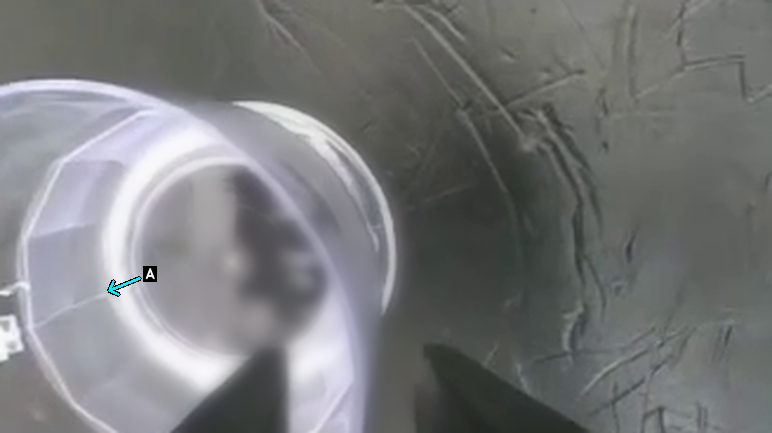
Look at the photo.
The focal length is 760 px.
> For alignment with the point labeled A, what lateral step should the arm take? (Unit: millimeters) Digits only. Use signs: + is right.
-48
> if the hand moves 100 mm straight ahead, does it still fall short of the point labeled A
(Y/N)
N.
